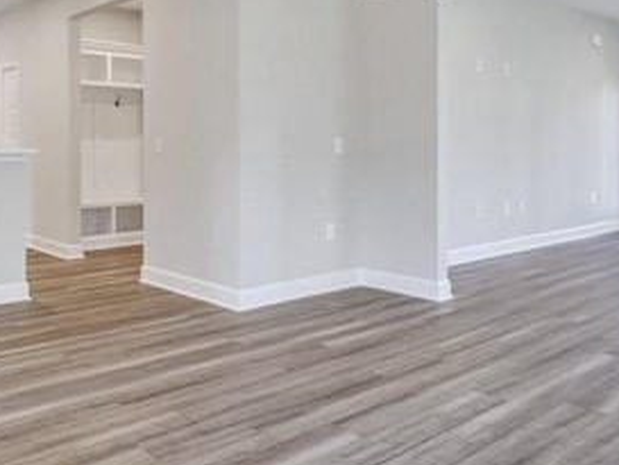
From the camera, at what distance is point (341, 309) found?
4.64m

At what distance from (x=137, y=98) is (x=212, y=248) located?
3.64m

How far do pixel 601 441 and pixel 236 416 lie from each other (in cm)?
146

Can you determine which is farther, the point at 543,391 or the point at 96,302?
the point at 96,302

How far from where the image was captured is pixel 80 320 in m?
4.41

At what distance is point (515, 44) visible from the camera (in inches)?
267

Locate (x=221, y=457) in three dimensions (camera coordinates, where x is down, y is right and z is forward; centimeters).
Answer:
(81, -32, 254)

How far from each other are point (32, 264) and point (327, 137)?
336 centimetres

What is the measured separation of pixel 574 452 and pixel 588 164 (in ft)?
20.1

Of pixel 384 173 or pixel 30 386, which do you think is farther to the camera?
pixel 384 173

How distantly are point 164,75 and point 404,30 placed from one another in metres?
1.92

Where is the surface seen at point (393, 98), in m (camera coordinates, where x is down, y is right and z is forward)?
(-1.05, 0.65, 4.99)

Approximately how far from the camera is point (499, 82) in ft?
21.9

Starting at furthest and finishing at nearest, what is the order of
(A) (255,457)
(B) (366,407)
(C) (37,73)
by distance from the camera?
(C) (37,73), (B) (366,407), (A) (255,457)

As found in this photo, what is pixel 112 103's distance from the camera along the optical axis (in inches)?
295

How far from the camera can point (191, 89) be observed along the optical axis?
15.8 ft

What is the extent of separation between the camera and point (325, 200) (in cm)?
510

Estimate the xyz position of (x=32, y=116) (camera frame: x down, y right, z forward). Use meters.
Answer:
(-1.30, -3.05, 7.12)

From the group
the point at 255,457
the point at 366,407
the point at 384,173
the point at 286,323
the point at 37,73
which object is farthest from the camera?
the point at 37,73

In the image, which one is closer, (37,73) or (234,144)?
(234,144)

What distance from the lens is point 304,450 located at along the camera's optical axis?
2589 millimetres

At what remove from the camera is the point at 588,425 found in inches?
111

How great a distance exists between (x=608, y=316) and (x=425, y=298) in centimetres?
124
